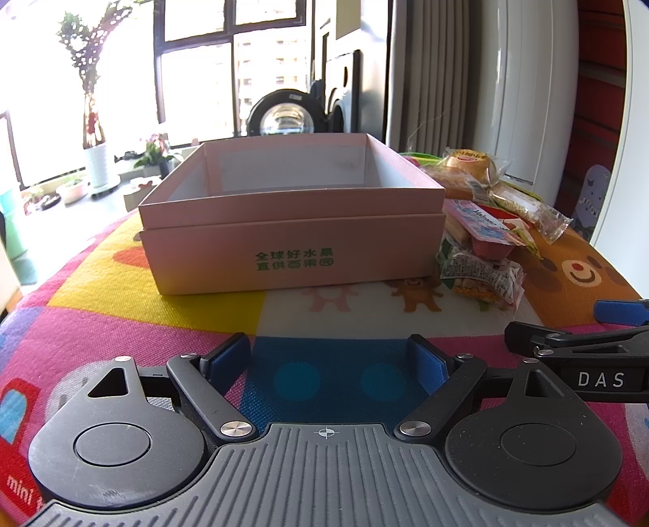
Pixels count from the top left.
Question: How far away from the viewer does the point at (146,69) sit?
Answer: approximately 1.89 metres

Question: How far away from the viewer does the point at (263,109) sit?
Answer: approximately 1.65 metres

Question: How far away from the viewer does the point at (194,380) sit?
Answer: approximately 0.08 metres

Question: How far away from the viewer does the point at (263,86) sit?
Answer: approximately 2.27 metres

